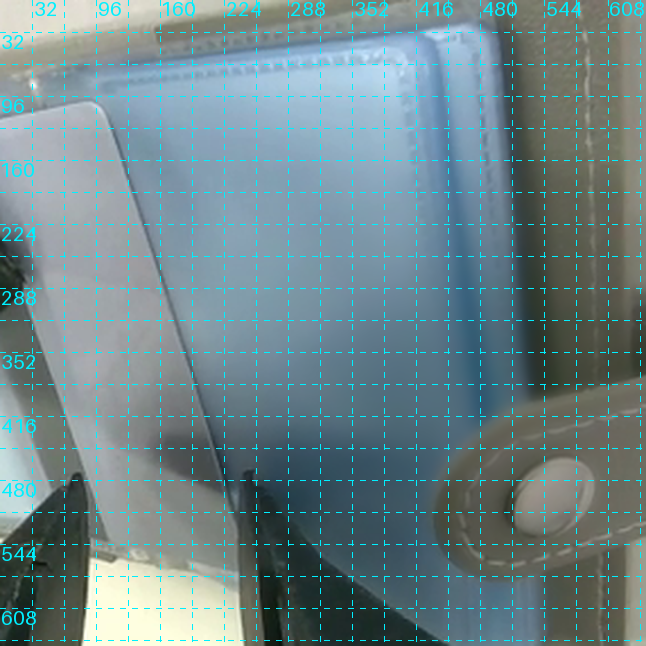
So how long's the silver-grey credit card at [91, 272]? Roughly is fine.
That's around 86 mm.
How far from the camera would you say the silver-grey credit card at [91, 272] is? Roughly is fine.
Close to 147 mm.
